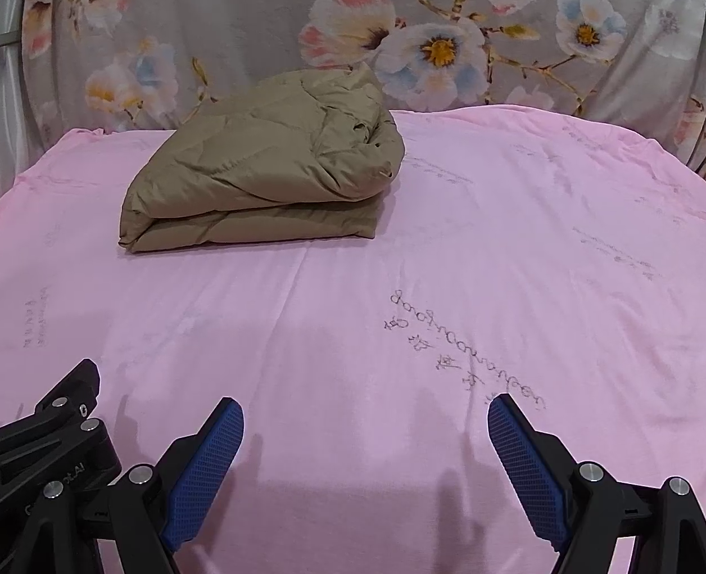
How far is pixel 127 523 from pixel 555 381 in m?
0.18

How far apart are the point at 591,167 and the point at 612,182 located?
0.05m

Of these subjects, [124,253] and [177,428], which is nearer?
[177,428]

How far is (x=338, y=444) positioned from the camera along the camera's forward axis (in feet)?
0.45

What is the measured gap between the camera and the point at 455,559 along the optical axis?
94 millimetres

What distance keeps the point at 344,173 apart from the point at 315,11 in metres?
0.48

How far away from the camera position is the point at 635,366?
151mm

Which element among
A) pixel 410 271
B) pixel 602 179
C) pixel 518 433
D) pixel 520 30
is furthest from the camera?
pixel 520 30

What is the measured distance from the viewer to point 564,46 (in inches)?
17.87

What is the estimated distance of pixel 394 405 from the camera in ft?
0.50

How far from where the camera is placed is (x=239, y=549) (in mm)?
100

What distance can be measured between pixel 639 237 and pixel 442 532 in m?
0.36

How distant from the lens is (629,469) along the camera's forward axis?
0.11 m

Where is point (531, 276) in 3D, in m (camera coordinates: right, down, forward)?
(0.127, -0.009, 0.226)

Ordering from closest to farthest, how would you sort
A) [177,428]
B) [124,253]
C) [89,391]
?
1. [89,391]
2. [177,428]
3. [124,253]

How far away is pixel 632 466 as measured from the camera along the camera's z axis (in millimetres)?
106

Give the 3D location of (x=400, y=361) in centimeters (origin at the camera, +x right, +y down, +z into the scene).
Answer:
(2.4, 3.8, 17.4)

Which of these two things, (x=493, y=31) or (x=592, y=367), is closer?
(x=592, y=367)

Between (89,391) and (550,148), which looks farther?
(550,148)

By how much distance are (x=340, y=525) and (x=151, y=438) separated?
10.2 centimetres

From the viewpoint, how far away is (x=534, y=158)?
17.64 inches

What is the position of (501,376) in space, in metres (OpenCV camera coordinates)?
(0.074, 0.044, 0.159)

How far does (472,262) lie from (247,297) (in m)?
0.16
